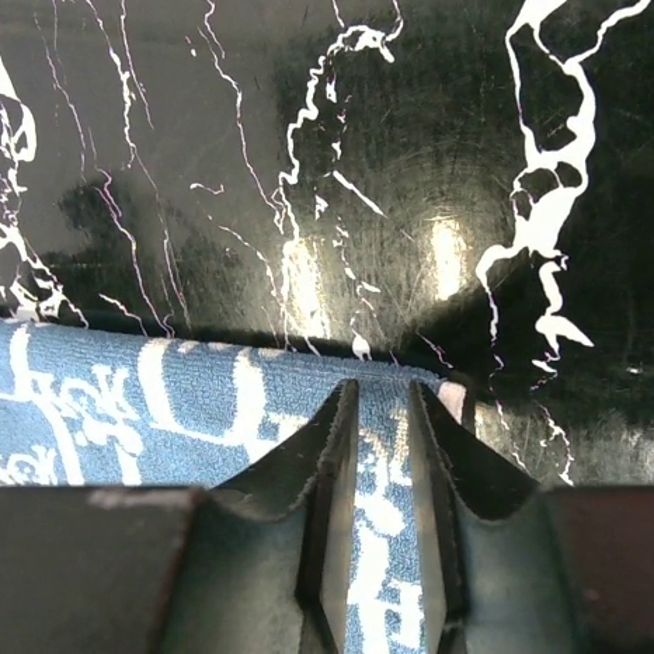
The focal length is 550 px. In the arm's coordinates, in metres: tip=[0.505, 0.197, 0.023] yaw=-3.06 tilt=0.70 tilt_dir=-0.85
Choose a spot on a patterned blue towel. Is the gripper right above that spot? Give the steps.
Patterned blue towel: at (56, 404)
Spot straight below the gripper: (382, 394)
Error right in the picture ≈ -0.147 m
Error up in the picture ≈ -0.035 m
Picture right, in the arm's axes = (cos(yaw), sin(yaw)) = (cos(-3.06), sin(-3.06)) = (-0.997, -0.082)
Picture up, in the arm's axes = (-sin(yaw), cos(yaw)) = (0.082, -0.997)
Move = error right × picture right + error up × picture up = -0.147 × (-0.997, -0.082) + (-0.035) × (0.082, -0.997) = (0.144, 0.047) m
Target = tip + move = (0.505, 0.197) + (0.144, 0.047) = (0.649, 0.244) m
Distance to move = √(0.144² + 0.047²) = 0.151 m
Lined up (within 0.02 m)? 0.151 ≥ 0.02, so no
